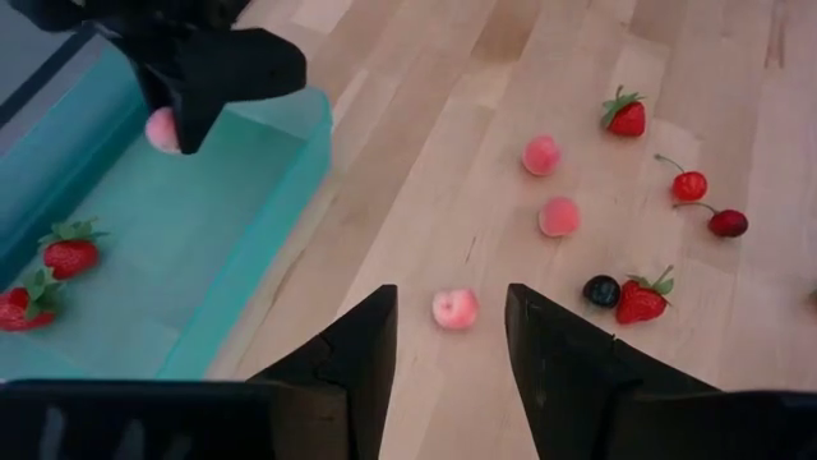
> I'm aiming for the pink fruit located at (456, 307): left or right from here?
The answer is right.
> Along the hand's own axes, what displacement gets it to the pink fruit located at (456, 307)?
Go 2.1cm to the right, 9.3cm down and 16.2cm forward.
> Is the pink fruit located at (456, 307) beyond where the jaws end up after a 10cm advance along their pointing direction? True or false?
true
